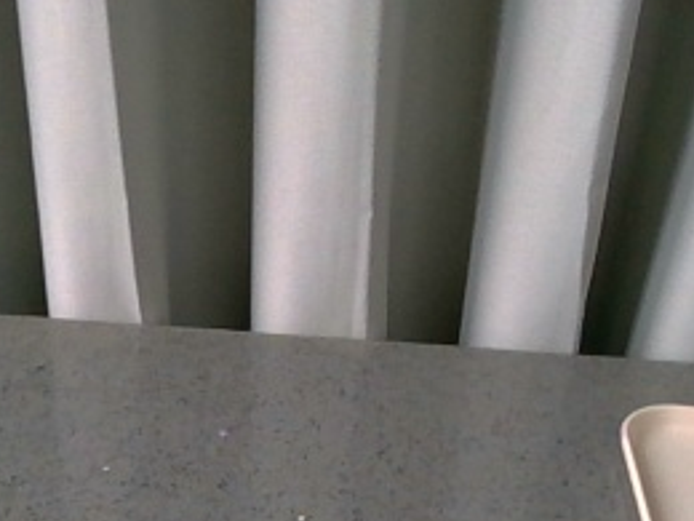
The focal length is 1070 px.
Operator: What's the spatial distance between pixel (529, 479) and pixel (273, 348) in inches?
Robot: 7.3 inches
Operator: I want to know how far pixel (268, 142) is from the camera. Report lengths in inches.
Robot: 24.3 inches
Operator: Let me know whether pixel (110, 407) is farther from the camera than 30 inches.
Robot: no
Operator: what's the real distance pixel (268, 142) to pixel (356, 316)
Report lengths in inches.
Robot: 4.7 inches
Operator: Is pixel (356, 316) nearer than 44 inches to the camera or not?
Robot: yes
